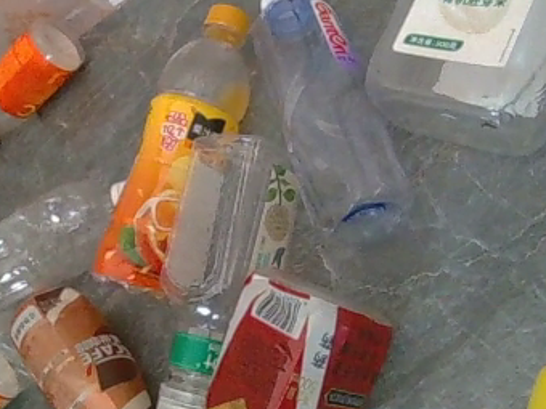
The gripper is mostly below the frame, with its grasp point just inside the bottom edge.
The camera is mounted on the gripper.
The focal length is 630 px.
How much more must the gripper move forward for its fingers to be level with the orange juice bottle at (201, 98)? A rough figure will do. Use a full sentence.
In the pointing direction, the distance still to close between the jaws and the orange juice bottle at (201, 98) is 31cm.

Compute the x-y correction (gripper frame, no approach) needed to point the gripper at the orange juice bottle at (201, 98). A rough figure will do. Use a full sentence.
The alignment correction needed for the orange juice bottle at (201, 98) in gripper coordinates is 1cm left and 7cm down.

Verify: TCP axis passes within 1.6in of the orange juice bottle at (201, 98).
nope

